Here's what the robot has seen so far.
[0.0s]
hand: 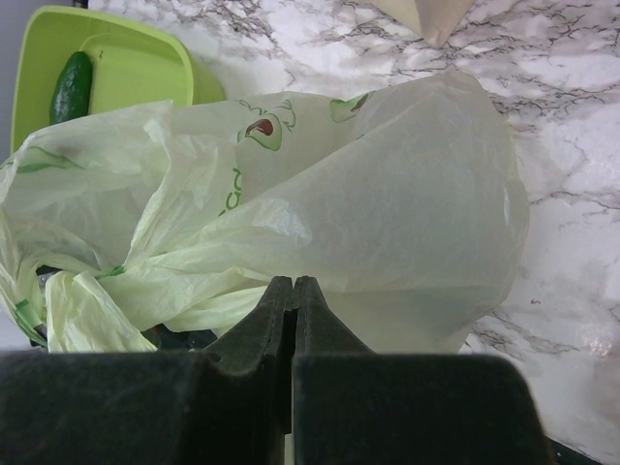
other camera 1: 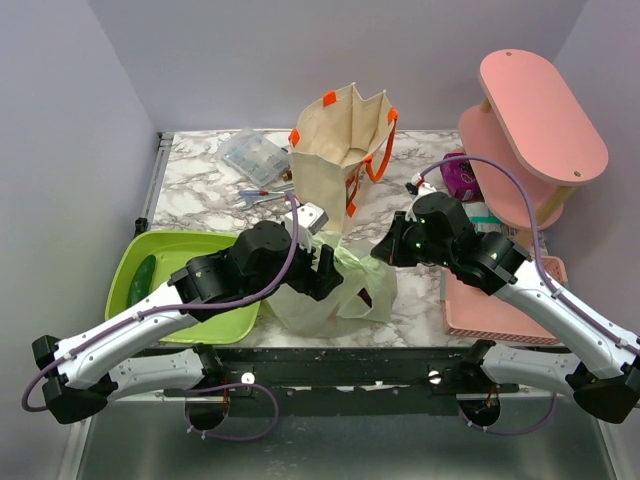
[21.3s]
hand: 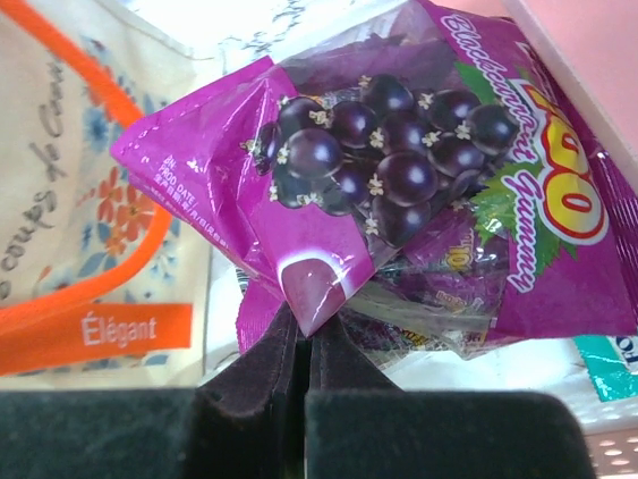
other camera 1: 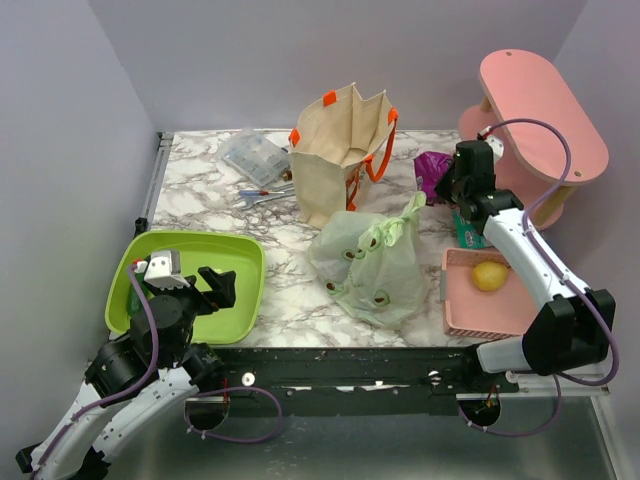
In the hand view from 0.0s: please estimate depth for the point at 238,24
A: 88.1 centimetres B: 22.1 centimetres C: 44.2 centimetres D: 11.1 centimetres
C

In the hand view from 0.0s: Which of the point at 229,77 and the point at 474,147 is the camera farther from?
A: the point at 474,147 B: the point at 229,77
B

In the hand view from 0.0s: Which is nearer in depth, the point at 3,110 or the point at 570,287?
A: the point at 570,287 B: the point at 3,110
A

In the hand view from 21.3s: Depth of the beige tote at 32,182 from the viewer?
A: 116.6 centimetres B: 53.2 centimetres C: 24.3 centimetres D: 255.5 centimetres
C

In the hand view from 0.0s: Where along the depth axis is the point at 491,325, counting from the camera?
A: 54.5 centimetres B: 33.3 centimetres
B

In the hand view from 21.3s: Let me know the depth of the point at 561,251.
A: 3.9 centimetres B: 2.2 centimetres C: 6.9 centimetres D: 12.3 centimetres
D

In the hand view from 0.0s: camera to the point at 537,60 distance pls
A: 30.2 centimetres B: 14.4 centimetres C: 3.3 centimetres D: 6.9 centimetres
A

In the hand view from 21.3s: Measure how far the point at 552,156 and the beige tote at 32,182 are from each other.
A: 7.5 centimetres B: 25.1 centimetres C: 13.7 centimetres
B

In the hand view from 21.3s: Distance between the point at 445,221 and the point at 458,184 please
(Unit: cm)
1.1 centimetres

